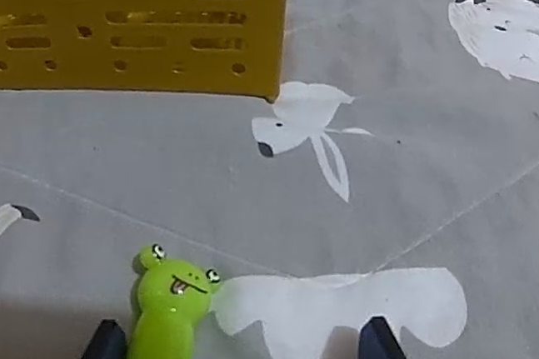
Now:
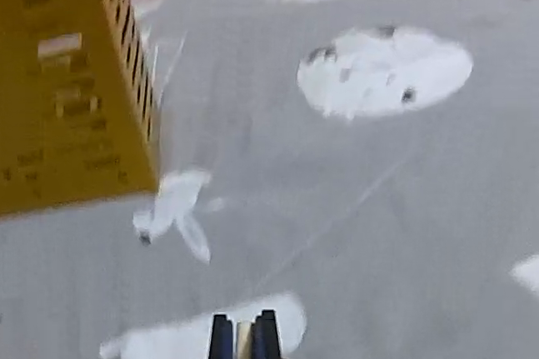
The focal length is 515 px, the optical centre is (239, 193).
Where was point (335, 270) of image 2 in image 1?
[501, 251]
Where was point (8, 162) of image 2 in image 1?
[93, 15]
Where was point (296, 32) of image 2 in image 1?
out of view
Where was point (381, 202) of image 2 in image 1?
out of view
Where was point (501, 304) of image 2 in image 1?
out of view
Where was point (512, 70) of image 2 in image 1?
out of view
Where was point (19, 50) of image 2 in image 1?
out of view
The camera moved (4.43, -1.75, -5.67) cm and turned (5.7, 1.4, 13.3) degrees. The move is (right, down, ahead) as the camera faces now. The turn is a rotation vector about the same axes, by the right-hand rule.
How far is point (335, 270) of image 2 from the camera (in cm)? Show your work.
In image 1: (501, 251)
Lens distortion: too large to triangulate
Depth ≈ 20.4 cm
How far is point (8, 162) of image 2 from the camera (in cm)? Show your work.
In image 1: (93, 15)
Lens distortion: too large to triangulate
Depth ≈ 23.2 cm
